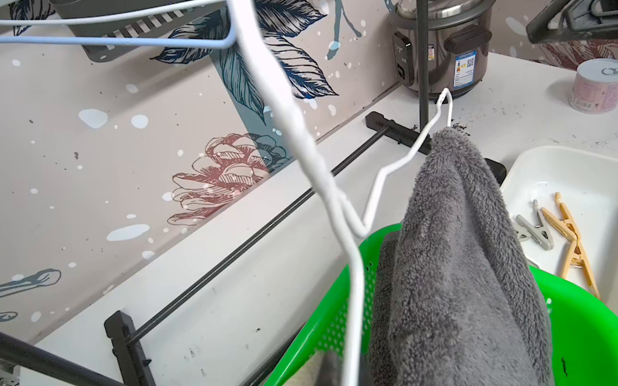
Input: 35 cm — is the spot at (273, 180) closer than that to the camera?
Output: No.
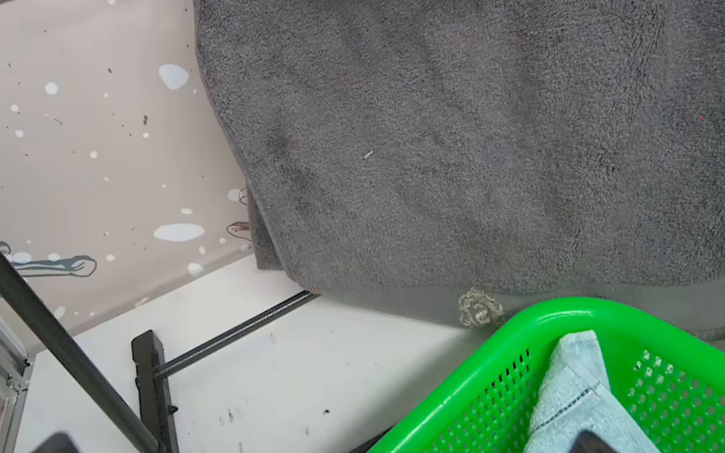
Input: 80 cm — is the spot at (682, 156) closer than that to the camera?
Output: Yes.
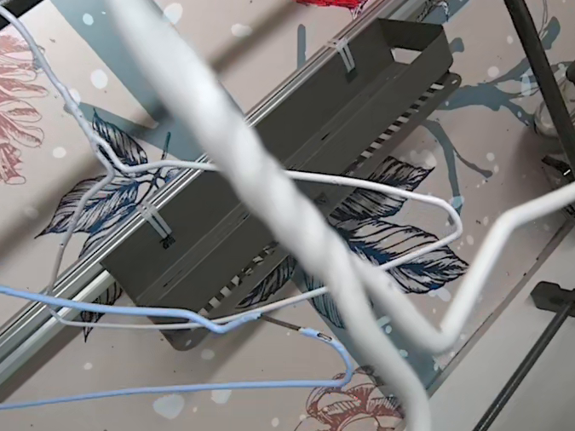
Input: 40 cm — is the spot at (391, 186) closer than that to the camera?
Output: No.
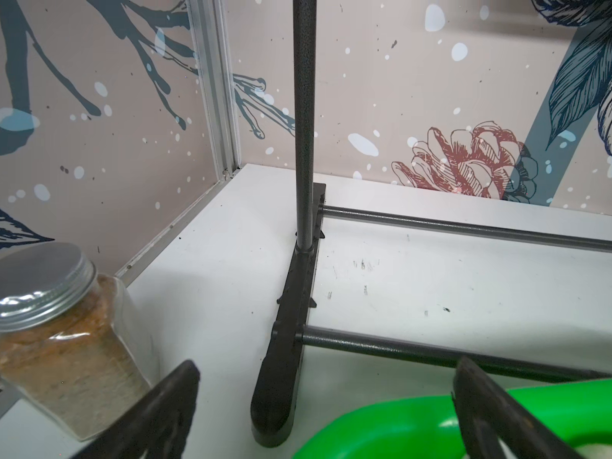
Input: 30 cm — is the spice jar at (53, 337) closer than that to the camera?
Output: Yes.
